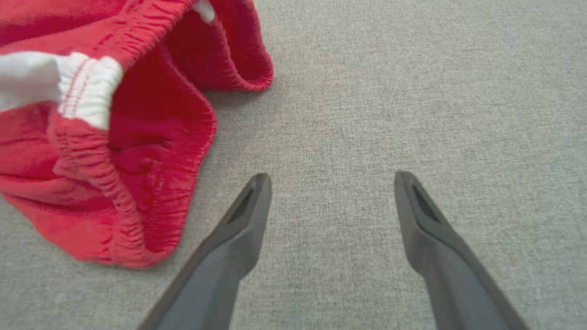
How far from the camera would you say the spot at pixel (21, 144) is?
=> Roughly 146 mm from the viewpoint.
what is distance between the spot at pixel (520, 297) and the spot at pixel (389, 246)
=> They're about 50 mm apart.
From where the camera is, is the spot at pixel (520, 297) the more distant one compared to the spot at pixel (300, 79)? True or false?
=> False.
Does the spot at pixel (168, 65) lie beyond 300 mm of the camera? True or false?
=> False.
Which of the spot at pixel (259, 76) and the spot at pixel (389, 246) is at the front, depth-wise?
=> the spot at pixel (389, 246)
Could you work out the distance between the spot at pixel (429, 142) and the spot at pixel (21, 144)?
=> Roughly 192 mm.
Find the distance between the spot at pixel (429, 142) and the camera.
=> The depth is 150 mm.
